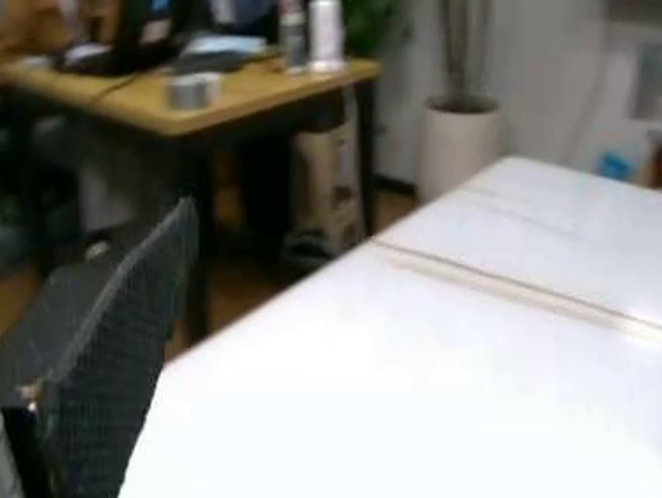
**Which has the lower depth value, the spot at pixel (334, 74) or the spot at pixel (633, 201)?**
spot at pixel (633, 201)

**does the spot at pixel (531, 84) sit closer to the lens than the spot at pixel (144, 34) does**
Nope

**which is deeper the spot at pixel (304, 490) or the spot at pixel (208, 55)**
spot at pixel (208, 55)

**100 cm — is the spot at pixel (486, 27) closer than that to the camera?**
Nope

**I want to know how far the spot at pixel (208, 55) is from the spot at pixel (486, 27). (in centimetres)**
133

**Measure the straight-line distance from the spot at pixel (304, 490) to the spot at pixel (633, 201). (in centimetres)**
61

**Straight-line distance, the spot at pixel (144, 34) to the spot at pixel (531, 84)? (in centimetres)**
169

